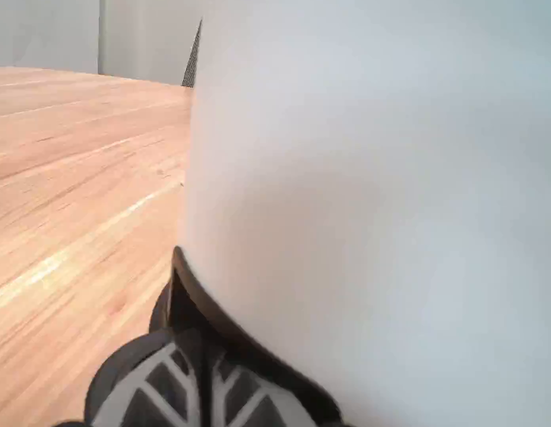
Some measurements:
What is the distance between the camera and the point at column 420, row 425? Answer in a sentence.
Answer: The distance between the lens and the point at column 420, row 425 is 7.2 centimeters.
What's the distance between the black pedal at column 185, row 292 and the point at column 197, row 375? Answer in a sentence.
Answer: The point at column 197, row 375 lies at a distance from the black pedal at column 185, row 292 of about 2.5 centimeters.
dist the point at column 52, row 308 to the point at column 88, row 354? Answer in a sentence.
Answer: The 3D distance between the point at column 52, row 308 and the point at column 88, row 354 comes to 3.2 centimeters.
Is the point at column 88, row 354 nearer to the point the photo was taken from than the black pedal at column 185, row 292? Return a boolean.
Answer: False
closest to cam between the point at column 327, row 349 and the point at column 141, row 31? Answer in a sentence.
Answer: From the camera's viewpoint, the closer of the point at column 327, row 349 and the point at column 141, row 31 is the point at column 327, row 349.
